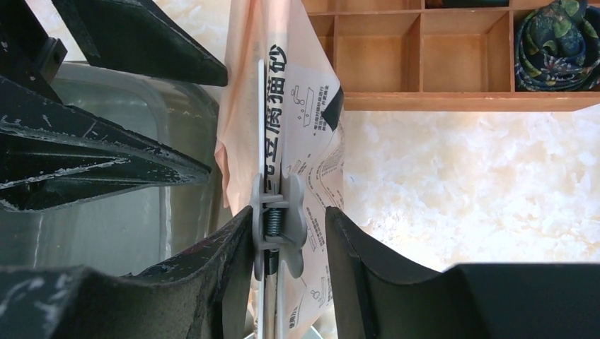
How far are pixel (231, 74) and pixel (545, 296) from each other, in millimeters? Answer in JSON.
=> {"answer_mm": 180}
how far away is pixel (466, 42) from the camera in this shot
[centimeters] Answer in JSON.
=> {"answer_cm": 33.7}
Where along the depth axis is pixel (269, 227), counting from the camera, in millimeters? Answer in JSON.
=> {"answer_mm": 135}
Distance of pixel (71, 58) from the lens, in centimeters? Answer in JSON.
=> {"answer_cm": 39.0}
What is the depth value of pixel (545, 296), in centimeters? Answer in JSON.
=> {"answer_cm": 3.2}
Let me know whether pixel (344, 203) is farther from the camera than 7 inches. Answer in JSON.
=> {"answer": true}
